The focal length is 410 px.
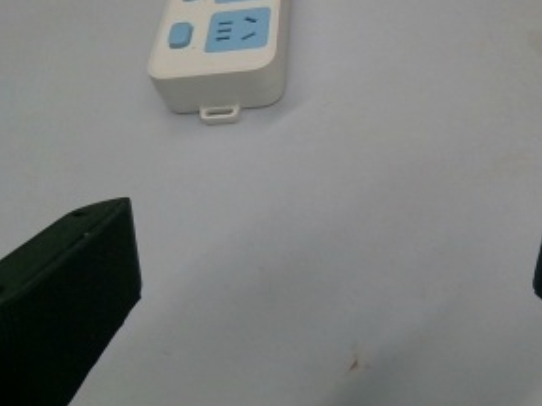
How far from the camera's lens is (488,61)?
0.215m

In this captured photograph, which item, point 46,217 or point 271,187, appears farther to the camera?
point 46,217

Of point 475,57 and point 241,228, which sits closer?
point 241,228

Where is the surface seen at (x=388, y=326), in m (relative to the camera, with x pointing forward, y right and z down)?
(0.158, 0.047, 0.049)

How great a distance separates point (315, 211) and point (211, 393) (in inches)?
3.48

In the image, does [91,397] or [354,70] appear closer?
[91,397]

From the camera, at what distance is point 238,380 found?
0.528ft

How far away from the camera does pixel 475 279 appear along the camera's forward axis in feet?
0.523

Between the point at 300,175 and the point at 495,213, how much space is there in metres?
0.091

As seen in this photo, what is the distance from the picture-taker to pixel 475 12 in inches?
9.31

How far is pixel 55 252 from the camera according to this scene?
7.1cm

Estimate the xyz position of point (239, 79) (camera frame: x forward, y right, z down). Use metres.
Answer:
(0.212, -0.015, -0.063)

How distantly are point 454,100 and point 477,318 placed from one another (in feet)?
0.373

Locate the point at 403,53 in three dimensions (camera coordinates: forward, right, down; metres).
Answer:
(0.230, 0.077, -0.086)

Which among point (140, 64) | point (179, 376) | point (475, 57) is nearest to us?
point (179, 376)

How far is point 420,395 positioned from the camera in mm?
144

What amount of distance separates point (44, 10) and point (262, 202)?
0.859ft

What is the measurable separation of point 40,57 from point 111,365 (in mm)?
230

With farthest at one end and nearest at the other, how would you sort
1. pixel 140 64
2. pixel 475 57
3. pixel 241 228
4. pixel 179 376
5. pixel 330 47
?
pixel 140 64 > pixel 330 47 > pixel 475 57 > pixel 241 228 > pixel 179 376

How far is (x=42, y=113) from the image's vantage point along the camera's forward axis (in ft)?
0.876

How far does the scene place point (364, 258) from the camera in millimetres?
174

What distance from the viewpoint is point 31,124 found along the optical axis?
0.264 metres

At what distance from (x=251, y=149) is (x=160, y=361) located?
0.361ft
